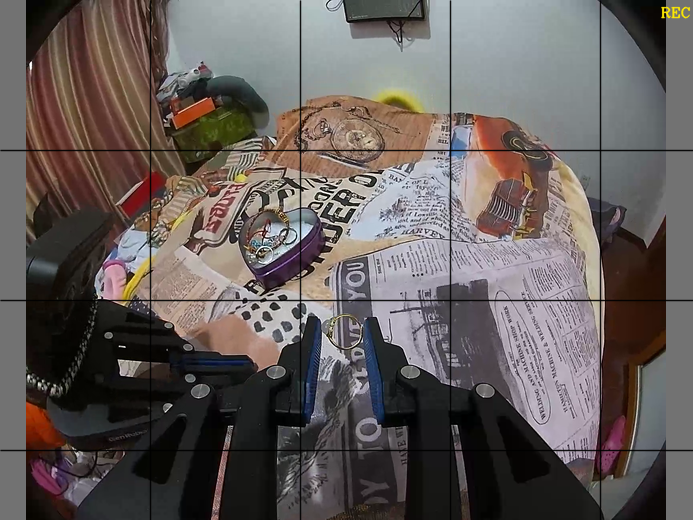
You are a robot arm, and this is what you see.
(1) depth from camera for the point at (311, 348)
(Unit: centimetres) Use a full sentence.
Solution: The point at (311, 348) is at a depth of 9.3 centimeters.
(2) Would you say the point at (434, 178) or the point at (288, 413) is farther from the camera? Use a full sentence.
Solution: Seen from the camera, of the point at (434, 178) and the point at (288, 413) the further one is the point at (434, 178).
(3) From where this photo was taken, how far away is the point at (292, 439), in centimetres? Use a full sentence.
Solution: The camera is separated from the point at (292, 439) by 12.1 centimeters.
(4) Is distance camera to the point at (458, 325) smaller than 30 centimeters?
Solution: yes
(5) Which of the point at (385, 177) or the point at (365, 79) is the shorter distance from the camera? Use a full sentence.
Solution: Of the point at (385, 177) and the point at (365, 79), the one in front from the camera's view is the point at (385, 177).
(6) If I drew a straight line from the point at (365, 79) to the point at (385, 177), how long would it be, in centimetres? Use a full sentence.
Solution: Between the point at (365, 79) and the point at (385, 177), the distance is 115.3 centimeters.
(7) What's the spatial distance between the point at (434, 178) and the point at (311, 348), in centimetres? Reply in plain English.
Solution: Straight-line distance, the point at (434, 178) to the point at (311, 348): 33.8 centimeters.
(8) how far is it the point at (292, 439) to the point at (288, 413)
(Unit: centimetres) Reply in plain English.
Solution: Straight-line distance, the point at (292, 439) to the point at (288, 413): 8.5 centimeters.
